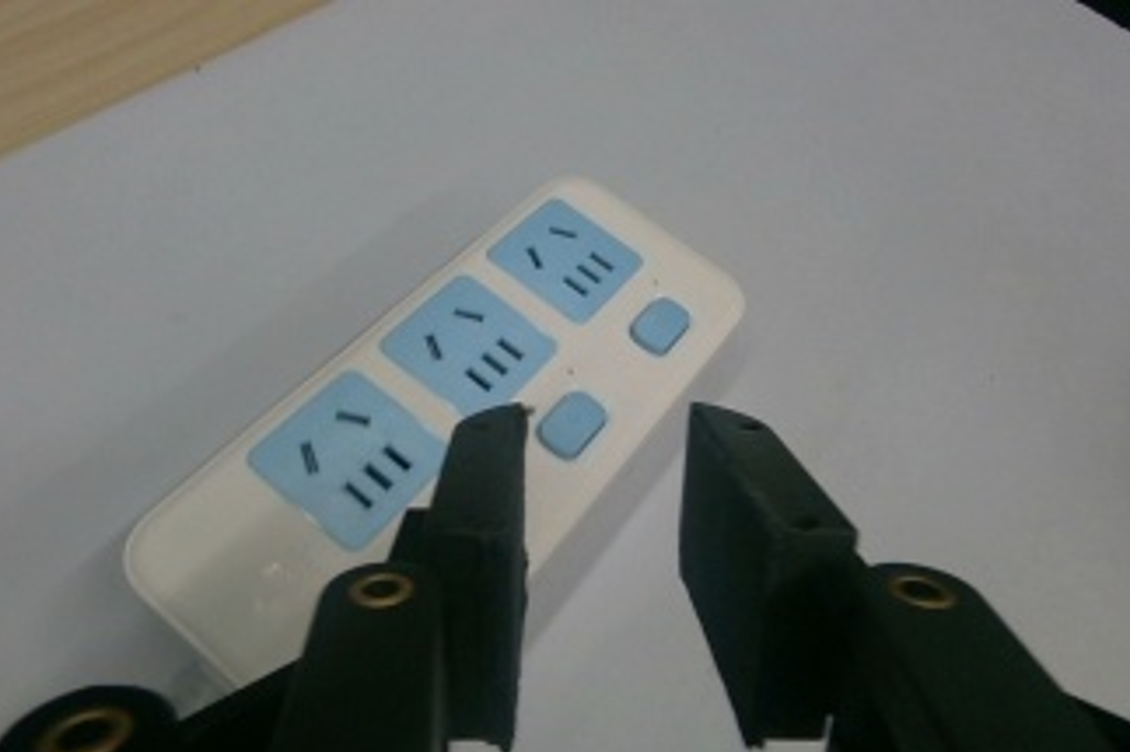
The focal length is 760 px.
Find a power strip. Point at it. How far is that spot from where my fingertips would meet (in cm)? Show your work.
Where the fingertips would meet: pixel (603, 470), depth ≈ 11.4 cm
Power strip: pixel (571, 323), depth ≈ 20.2 cm
Ahead = object depth - fingertip depth = 20.2 - 11.4 = 8.8 cm
Right of the fingertips ≈ -0.1 cm
Down from the fingertips ≈ -3.3 cm
Total distance = √(ahead² + right² + down²) = √(8.8² + (-0.1)² + (-3.3)²) = 9.4 cm
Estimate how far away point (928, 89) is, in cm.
33.9
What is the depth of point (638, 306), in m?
0.209
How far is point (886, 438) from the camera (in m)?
0.243
